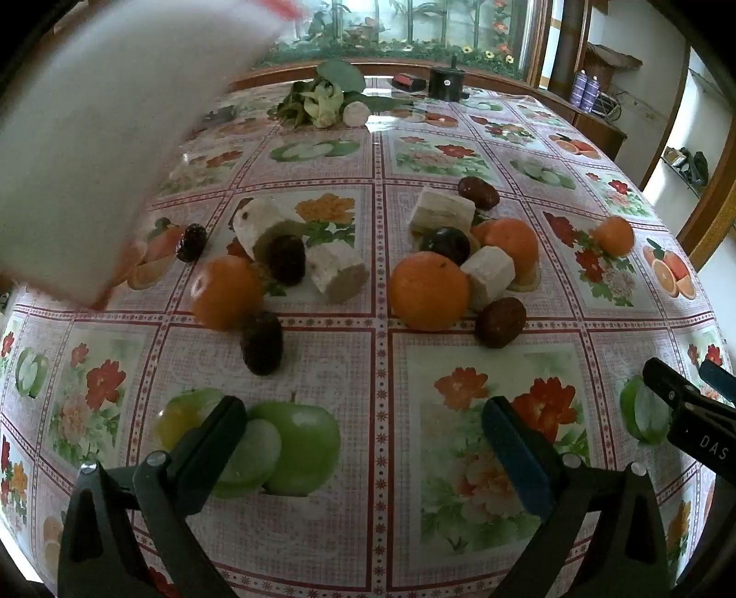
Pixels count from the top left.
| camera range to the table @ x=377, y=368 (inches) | 5 |
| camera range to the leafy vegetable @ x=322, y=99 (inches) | 9 |
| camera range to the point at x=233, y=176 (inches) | 8 |
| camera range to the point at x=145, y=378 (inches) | 5 |
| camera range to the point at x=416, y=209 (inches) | 6 |
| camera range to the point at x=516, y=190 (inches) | 8 |
